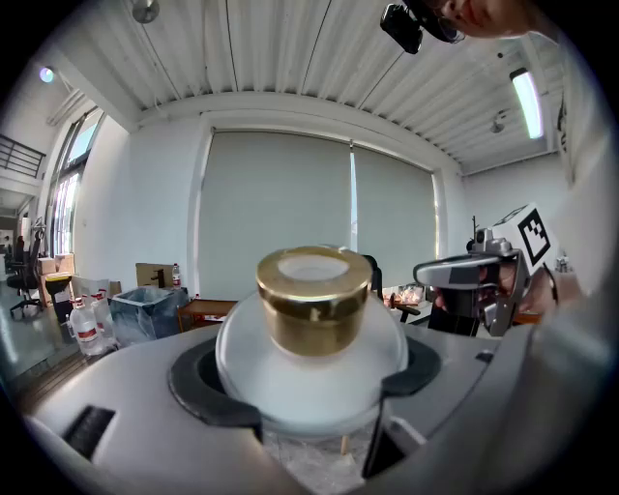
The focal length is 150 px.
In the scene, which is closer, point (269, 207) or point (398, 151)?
point (269, 207)

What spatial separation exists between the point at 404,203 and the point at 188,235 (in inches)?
115.68

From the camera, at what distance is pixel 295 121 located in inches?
59.12

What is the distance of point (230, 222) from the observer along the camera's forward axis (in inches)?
58.77

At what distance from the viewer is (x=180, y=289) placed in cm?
108.3

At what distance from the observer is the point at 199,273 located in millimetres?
1404

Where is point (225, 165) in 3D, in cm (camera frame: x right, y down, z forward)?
(-99.9, -97.7, 145.9)

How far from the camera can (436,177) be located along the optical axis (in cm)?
221.9

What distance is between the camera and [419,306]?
188.9 centimetres

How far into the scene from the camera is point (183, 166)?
1.157m

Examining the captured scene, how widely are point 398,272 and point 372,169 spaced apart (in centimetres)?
159.3

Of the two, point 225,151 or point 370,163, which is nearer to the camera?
point 225,151

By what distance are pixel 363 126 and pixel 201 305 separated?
2.893m

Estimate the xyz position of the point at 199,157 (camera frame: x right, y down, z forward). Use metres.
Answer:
(-1.244, -1.027, 1.257)

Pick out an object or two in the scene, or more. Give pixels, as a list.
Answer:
- container (311, 334)
- gold lid (313, 300)

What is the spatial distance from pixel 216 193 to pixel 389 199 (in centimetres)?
232.2

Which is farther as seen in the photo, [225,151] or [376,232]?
[376,232]

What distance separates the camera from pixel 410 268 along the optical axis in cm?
208.7
